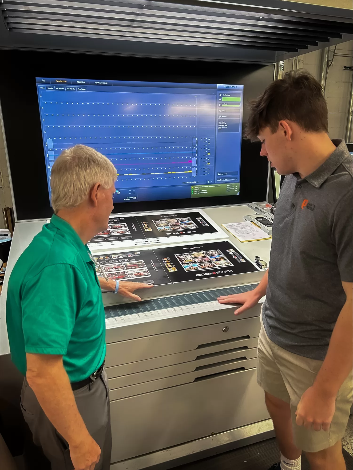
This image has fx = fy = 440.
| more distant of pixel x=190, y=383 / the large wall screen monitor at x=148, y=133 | large wall screen monitor at x=148, y=133 |
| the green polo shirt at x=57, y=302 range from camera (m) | 1.46 |
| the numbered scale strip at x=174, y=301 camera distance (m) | 2.05 |
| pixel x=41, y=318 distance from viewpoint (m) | 1.44 |
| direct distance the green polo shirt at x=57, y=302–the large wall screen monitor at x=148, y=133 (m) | 1.50 |
